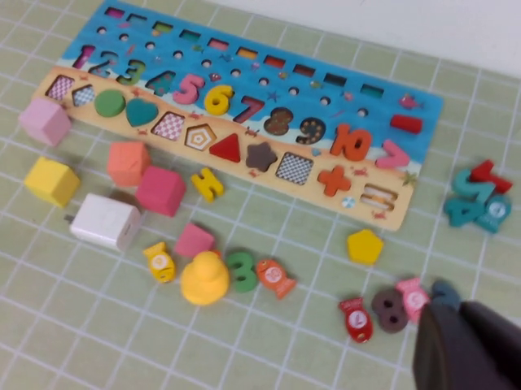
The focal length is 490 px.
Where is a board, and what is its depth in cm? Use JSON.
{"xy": [335, 137], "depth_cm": 57.4}
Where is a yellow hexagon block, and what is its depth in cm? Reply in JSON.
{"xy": [364, 244], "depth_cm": 50.3}
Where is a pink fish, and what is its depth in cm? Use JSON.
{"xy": [408, 101], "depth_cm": 59.4}
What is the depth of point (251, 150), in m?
0.562
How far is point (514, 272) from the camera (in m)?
0.504
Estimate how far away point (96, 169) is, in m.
0.563
